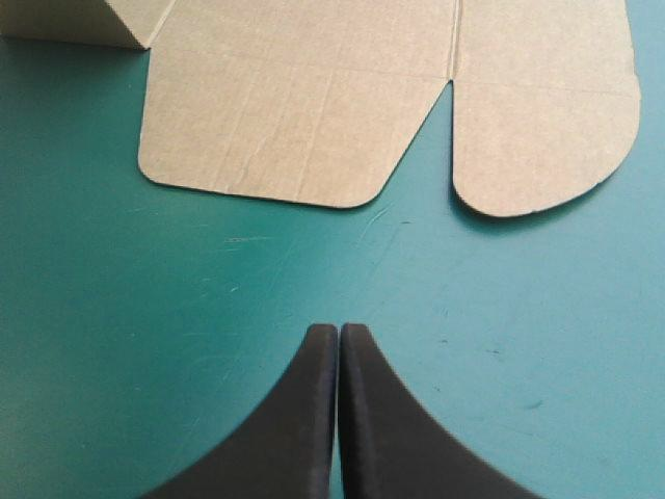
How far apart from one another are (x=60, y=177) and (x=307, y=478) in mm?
237

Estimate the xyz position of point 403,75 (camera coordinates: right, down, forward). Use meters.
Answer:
(0.039, -0.081, 0.280)

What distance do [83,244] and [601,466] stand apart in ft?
0.74

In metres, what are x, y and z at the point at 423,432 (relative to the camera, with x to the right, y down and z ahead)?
(0.013, 0.030, 0.076)

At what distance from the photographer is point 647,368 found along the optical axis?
7.73 inches

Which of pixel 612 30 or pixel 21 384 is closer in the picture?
pixel 21 384

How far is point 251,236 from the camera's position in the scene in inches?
9.15

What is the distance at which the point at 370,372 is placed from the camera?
0.310ft

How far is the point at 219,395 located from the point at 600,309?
0.507 feet

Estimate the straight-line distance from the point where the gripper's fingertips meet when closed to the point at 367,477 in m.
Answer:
0.06

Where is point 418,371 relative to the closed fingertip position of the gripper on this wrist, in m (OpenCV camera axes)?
(0.032, 0.024, 0.076)

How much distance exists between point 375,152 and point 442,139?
35 mm

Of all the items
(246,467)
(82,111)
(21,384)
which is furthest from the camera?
(82,111)

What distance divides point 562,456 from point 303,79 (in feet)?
0.69

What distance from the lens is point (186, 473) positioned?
64mm

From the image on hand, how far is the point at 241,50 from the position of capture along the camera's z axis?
293mm

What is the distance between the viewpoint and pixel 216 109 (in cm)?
27.2

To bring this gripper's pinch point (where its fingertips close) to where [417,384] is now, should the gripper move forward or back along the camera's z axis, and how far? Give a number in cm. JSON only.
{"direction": "forward", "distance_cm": 7.3}

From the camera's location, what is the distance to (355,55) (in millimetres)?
287

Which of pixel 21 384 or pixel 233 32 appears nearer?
pixel 21 384

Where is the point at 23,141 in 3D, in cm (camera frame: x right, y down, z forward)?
(-15.8, -4.3, 26.6)

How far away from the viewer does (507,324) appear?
20.7cm

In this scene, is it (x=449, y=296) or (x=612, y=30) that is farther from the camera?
(x=612, y=30)

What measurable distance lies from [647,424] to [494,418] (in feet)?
0.18

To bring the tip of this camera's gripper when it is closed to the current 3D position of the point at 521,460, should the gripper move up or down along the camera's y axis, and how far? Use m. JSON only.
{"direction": "down", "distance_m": 0.050}

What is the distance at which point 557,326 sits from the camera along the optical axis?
20.6cm

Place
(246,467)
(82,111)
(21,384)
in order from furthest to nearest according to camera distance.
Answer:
(82,111) → (21,384) → (246,467)
